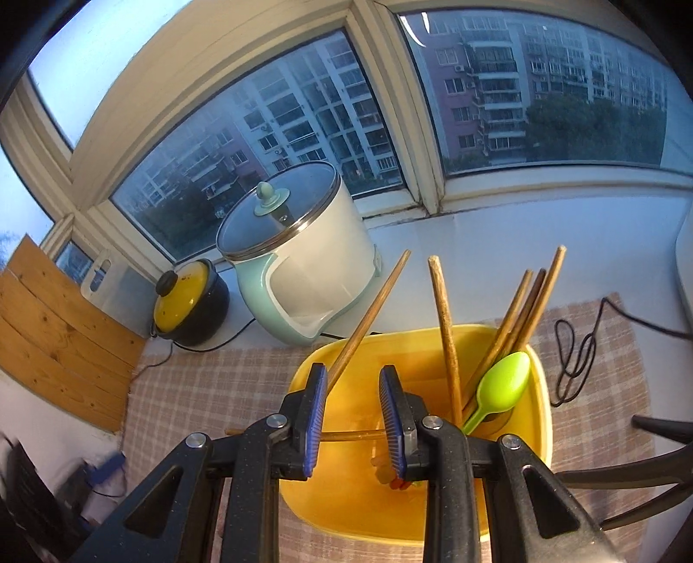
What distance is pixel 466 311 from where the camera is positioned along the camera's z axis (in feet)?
0.946

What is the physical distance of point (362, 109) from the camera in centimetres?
31.6

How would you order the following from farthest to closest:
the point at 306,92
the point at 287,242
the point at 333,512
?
the point at 306,92, the point at 287,242, the point at 333,512

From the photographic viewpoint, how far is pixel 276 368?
1.113 feet

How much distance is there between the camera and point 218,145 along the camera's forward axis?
0.363 metres

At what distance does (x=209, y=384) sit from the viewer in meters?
0.367

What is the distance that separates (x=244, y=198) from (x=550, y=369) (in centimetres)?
42.8

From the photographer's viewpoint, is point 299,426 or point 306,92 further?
point 306,92

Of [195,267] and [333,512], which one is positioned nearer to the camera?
[333,512]

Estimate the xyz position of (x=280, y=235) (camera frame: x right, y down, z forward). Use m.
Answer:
(-0.064, -0.061, 0.238)

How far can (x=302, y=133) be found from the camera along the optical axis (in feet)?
1.159

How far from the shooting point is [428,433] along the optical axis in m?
0.073

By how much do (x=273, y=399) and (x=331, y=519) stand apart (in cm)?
22.1

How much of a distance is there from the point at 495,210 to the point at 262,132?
38.9 centimetres

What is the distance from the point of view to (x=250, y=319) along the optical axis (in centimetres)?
41.2

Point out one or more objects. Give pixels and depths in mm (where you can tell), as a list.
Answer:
- checked cloth (195, 389): 374 mm
- coiled cable (576, 351)
- green spoon (504, 383): 110 mm
- yellow tub (543, 415): 92 mm

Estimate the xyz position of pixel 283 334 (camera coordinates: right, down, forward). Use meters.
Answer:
(-0.069, 0.035, 0.275)

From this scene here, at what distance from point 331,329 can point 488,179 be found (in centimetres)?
34.5
